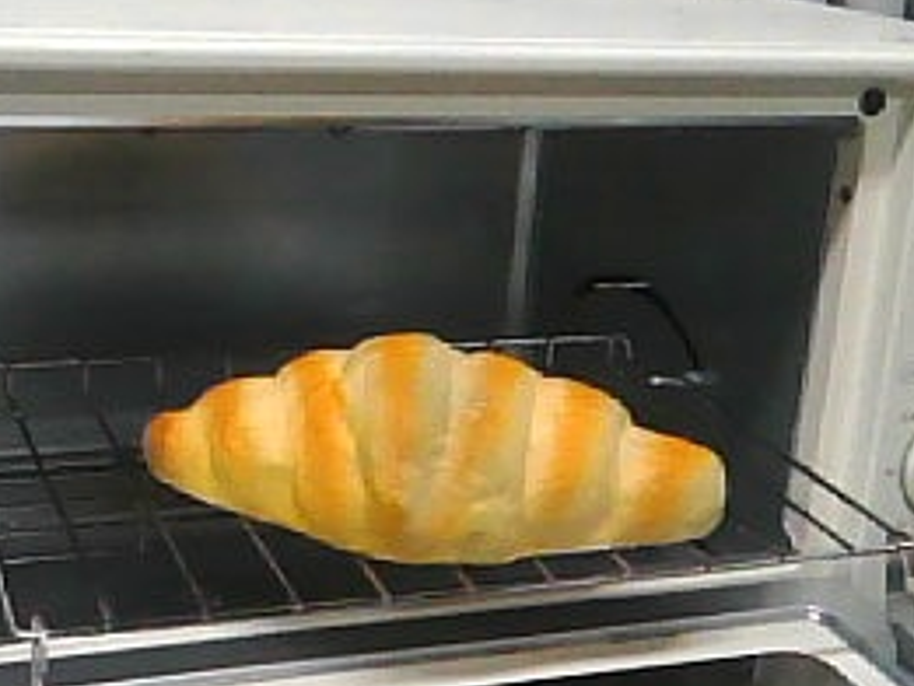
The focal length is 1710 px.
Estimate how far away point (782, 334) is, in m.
0.55
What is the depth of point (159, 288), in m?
0.68
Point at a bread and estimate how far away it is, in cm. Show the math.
Position in the image: (411, 449)
Opposite edges: (206, 395), (711, 527)
Size in the image = sqrt((711 - 206)^2 + (527 - 395)^2) = 522 px
Real size ≈ 14.2 cm
Depth = focal length * real size / size in the image = 1710 * 14.2 / 522 = 46.5 cm
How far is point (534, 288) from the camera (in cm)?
71.1
